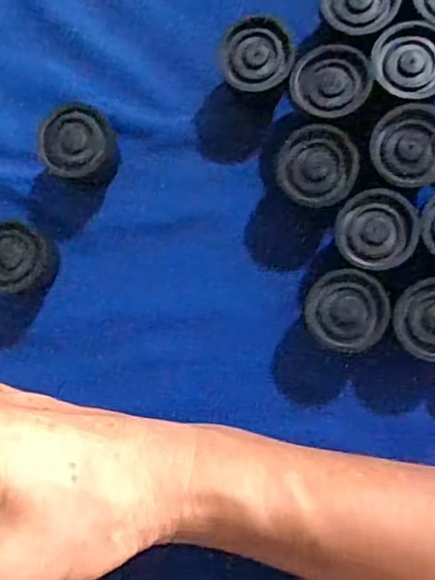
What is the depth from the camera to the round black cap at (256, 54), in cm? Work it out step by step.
Opposite edges: (256, 15), (256, 93)
Actual size across the line of sight: about 3.7 cm
Size in pixels = 93 - 15 = 78 px
Focal length: about 650 px
Distance = focal length * actual size / size in pixels = 650 * 3.7 / 78 = 30.8 cm
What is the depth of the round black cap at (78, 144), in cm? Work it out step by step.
Opposite edges: (78, 103), (78, 183)
Actual size across the line of sight: about 3.9 cm
Size in pixels = 183 - 103 = 80 px
Distance = focal length * actual size / size in pixels = 650 * 3.9 / 80 = 31.7 cm
